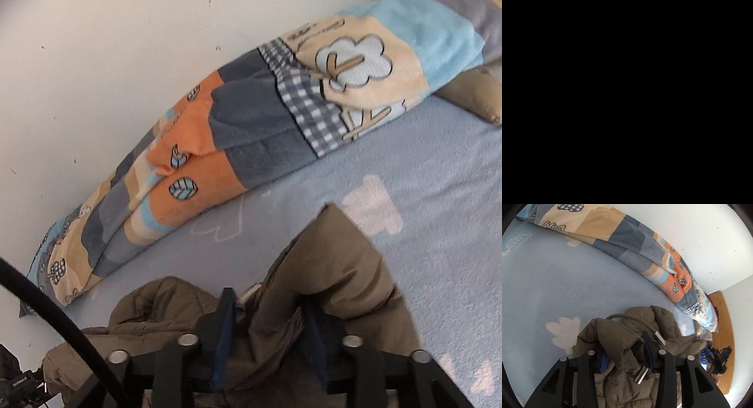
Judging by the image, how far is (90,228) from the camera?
49.1cm

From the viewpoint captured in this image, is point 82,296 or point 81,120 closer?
point 82,296

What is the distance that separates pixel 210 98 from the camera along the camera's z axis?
0.377 meters

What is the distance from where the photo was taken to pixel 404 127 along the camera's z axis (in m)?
0.295

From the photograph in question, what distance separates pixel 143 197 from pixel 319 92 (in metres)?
0.352

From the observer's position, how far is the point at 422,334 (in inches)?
5.60

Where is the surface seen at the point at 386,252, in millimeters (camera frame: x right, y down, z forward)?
(140, 47, 215)

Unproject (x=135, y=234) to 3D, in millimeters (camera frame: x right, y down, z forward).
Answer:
(-232, 54, 433)

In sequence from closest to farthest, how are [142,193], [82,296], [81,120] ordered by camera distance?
[142,193]
[82,296]
[81,120]

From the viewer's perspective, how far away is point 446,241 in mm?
178

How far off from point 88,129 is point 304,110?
2.730ft

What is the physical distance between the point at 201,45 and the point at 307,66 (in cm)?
49.0

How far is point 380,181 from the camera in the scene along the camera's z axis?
272 mm

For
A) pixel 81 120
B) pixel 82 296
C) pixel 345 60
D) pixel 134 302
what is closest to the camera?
pixel 345 60

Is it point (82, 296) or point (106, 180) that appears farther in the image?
point (106, 180)

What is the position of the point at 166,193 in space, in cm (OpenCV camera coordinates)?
(-14.7, -2.0, 39.6)

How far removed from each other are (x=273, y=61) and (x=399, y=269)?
0.431 metres

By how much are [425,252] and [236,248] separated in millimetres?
248

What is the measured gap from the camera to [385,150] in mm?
293

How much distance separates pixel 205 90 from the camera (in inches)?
22.21

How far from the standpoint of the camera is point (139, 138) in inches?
31.32

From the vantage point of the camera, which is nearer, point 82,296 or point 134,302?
point 134,302

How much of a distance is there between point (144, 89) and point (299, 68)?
0.599 m
